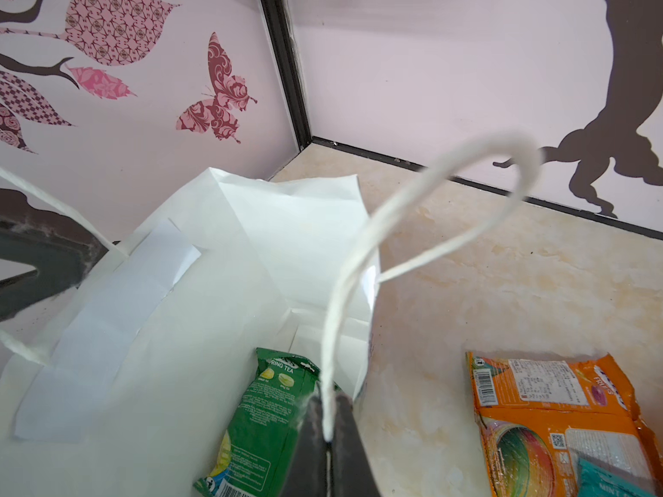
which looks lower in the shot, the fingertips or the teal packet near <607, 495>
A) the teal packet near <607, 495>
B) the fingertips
A
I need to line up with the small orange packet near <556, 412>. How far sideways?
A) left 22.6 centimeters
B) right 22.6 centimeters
B
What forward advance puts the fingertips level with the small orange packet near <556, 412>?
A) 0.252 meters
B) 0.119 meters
B
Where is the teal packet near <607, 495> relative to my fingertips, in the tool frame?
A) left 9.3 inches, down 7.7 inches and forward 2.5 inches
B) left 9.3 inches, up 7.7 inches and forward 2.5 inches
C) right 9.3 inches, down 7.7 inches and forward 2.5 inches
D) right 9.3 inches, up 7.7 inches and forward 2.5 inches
C
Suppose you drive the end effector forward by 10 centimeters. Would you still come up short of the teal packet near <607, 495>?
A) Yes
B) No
B
